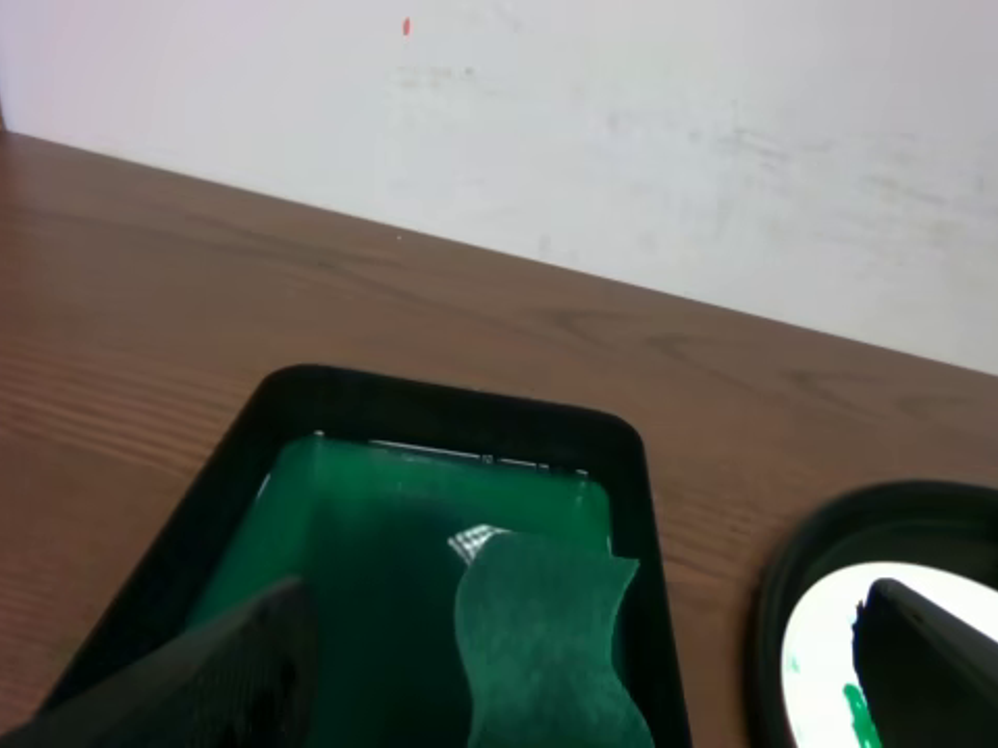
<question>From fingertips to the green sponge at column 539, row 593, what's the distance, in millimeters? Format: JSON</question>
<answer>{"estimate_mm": 183}</answer>
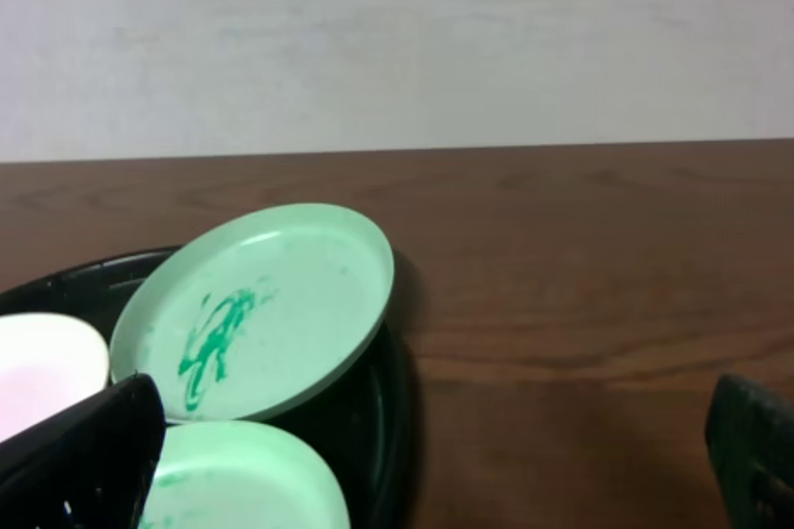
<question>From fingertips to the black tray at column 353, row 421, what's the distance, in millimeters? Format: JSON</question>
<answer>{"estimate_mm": 217}</answer>
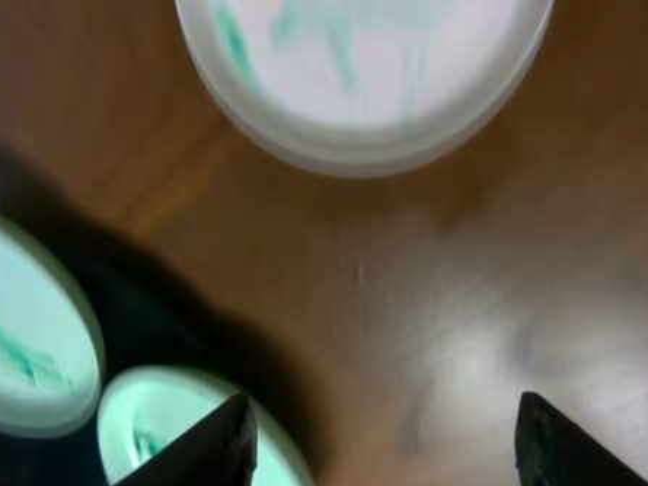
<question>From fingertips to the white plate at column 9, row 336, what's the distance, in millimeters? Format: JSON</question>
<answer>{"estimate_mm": 361}</answer>
